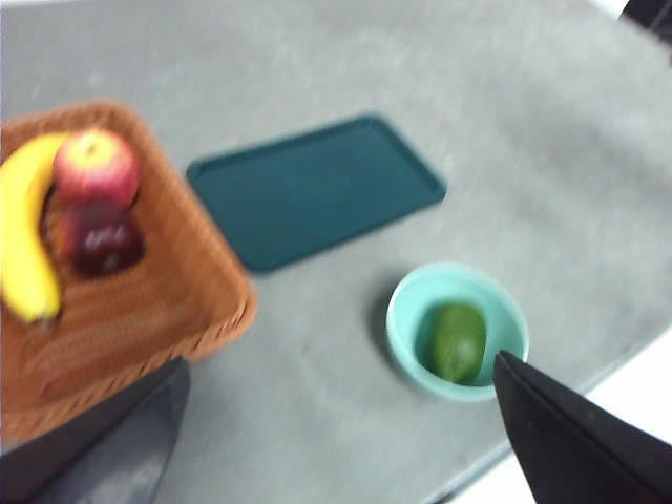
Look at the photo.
Pushed sideways the long way to the frame's border, which border does the banana hit, left or right? right
If the image gets a direction arrow showing which way the gripper must move to reach the red apple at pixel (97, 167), does it point left or right? left
If air were blown at the banana from the outside inward toward the photo's middle, which way would the banana be pushed, right or left? right
